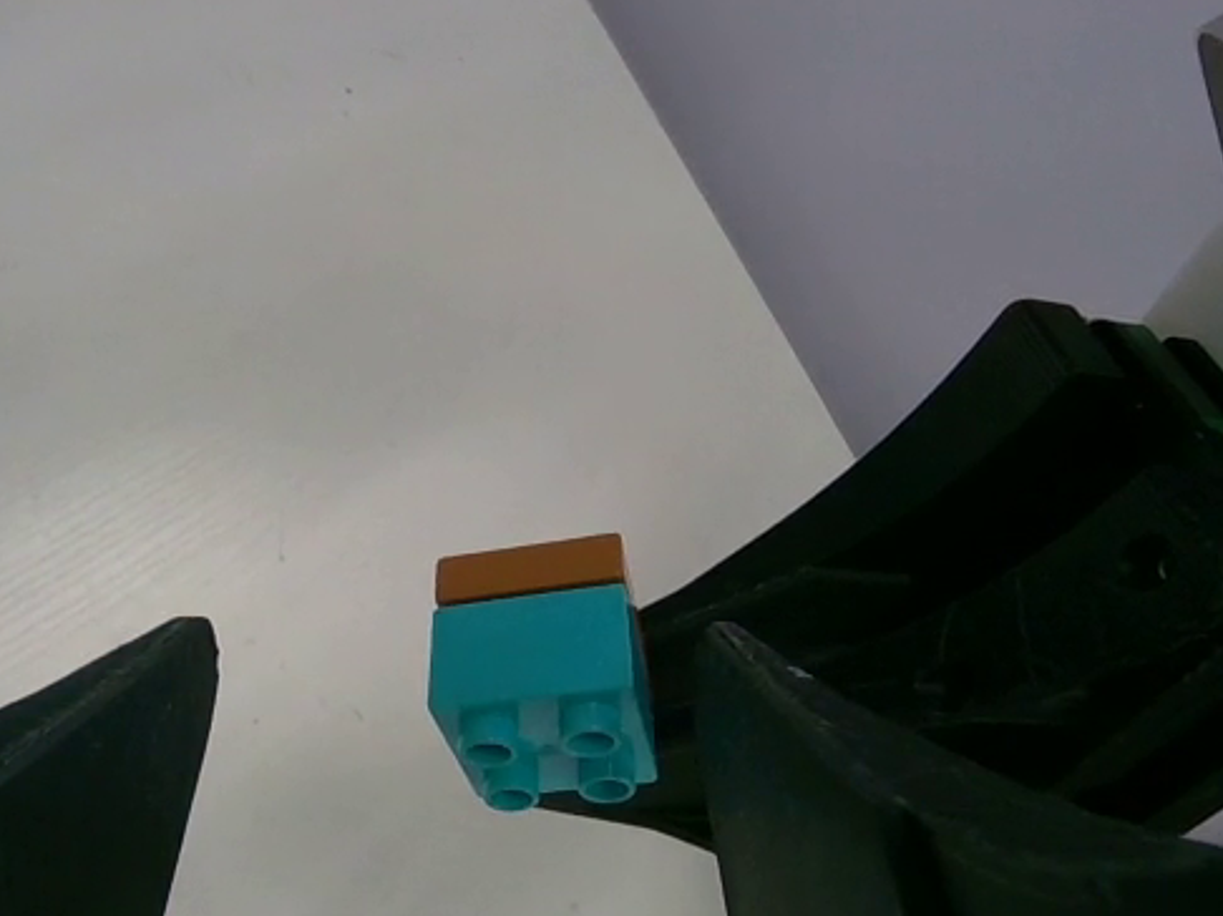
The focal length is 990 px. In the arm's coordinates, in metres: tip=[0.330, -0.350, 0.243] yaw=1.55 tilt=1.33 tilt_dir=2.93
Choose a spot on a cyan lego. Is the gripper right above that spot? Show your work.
Cyan lego: pixel (542, 695)
Spot straight below the gripper: (431, 646)
Offset right in the picture ≈ 0.011 m
Offset up in the picture ≈ -0.008 m
Picture right, in the arm's axes = (cos(yaw), sin(yaw)) = (cos(1.55), sin(1.55)) = (0.021, 1.000)
Picture up, in the arm's axes = (-sin(yaw), cos(yaw)) = (-1.000, 0.021)
Move = offset right · picture right + offset up · picture up = 0.011 · (0.021, 1.000) + (-0.008) · (-1.000, 0.021) = (0.008, 0.011) m
Goal = tip + move = (0.330, -0.350) + (0.008, 0.011) = (0.338, -0.339) m
Length of the move = √(0.008² + 0.011²) = 0.014 m
Lined up (within 0.02 m)? 0.014 < 0.02, so yes
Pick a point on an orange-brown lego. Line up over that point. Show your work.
Orange-brown lego: pixel (534, 569)
Spot straight below the gripper: (431, 646)
Offset right in the picture ≈ 0.015 m
Offset up in the picture ≈ 0.014 m
Picture right, in the arm's axes = (cos(yaw), sin(yaw)) = (cos(1.55), sin(1.55)) = (0.021, 1.000)
Picture up, in the arm's axes = (-sin(yaw), cos(yaw)) = (-1.000, 0.021)
Move = offset right · picture right + offset up · picture up = 0.015 · (0.021, 1.000) + 0.014 · (-1.000, 0.021) = (-0.014, 0.015) m
Goal = tip + move = (0.330, -0.350) + (-0.014, 0.015) = (0.316, -0.335) m
Length of the move = √((-0.014)² + 0.015²) = 0.021 m
Lined up already (within 0.02 m)? 0.021 ≥ 0.02, so no
